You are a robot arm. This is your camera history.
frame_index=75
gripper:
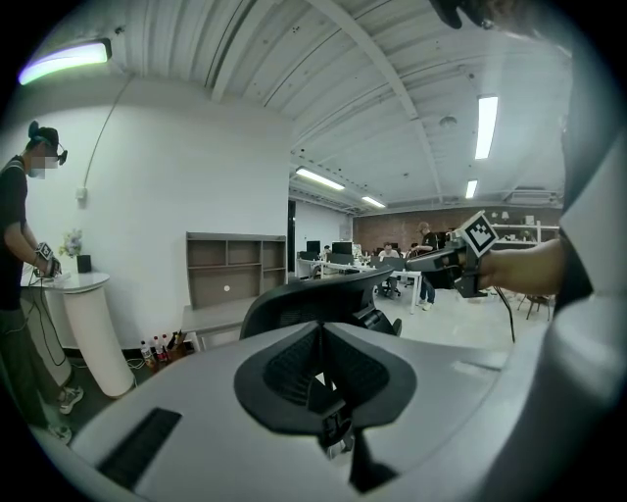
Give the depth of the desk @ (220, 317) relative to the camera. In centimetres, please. 93.4 centimeters
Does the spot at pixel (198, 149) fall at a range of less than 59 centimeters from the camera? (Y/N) N
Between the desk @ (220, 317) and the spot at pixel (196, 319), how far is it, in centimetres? 18.2 centimeters
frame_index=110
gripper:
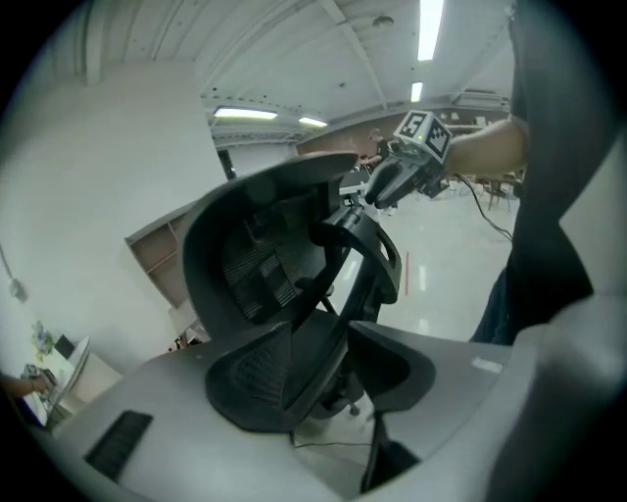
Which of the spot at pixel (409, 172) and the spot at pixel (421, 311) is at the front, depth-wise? the spot at pixel (409, 172)
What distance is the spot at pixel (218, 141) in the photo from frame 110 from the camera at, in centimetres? 297.3 centimeters
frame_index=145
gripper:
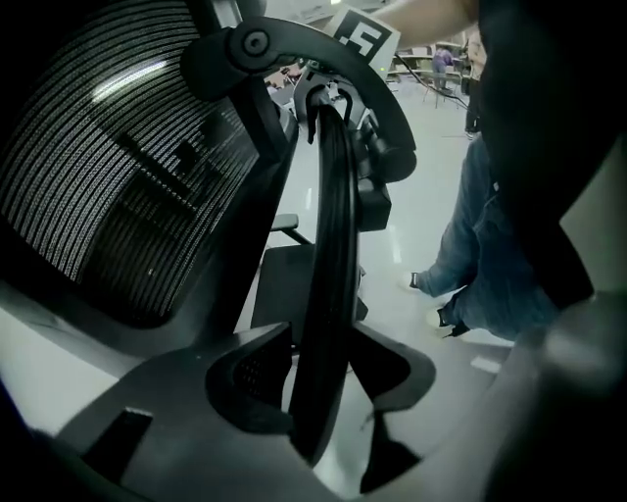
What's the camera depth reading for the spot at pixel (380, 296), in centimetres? 101.0 centimeters
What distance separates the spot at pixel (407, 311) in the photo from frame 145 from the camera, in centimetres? 89.5 centimeters
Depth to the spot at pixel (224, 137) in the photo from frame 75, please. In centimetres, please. 115.0 centimeters
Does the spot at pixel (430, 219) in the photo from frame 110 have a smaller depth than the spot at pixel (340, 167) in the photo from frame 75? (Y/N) Y
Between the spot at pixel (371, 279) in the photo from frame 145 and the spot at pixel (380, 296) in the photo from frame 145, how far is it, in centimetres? 14.3 centimeters
